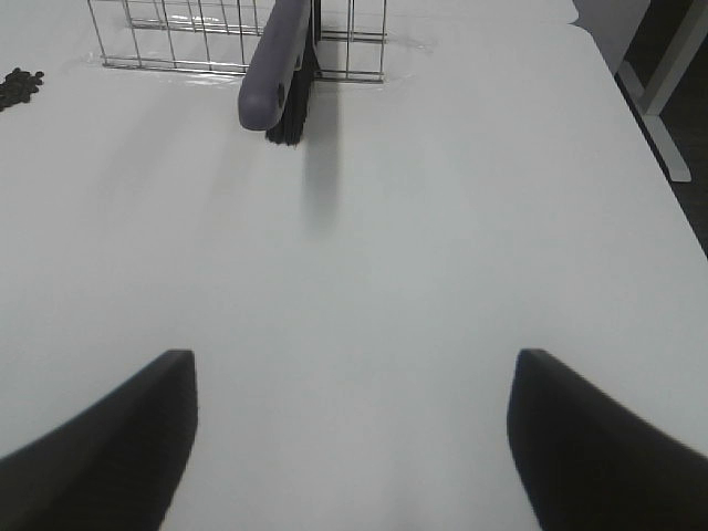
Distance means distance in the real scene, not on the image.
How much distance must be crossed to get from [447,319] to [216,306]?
0.17m

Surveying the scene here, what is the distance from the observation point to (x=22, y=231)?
1.464ft

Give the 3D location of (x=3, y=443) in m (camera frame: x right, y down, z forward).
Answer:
(-0.211, 0.119, 0.337)

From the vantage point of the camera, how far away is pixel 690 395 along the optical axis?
1.222 ft

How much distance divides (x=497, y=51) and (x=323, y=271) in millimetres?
377

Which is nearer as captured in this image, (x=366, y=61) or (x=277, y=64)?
(x=277, y=64)

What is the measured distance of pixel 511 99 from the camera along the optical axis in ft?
1.92

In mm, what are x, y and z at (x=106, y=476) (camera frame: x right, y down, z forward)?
(-35, 32, 79)

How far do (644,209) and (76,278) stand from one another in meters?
0.47

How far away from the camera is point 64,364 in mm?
372

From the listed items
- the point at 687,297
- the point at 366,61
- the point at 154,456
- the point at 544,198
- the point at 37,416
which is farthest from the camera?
the point at 366,61

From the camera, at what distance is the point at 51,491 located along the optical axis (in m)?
0.07

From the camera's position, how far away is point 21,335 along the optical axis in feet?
1.26

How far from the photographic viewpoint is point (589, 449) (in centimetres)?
8.8

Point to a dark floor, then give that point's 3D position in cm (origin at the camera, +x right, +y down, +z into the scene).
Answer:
(697,206), at (88.6, -10.3, 144.3)

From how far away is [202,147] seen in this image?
0.52 m

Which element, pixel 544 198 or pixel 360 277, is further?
pixel 544 198

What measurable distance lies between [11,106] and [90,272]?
244mm
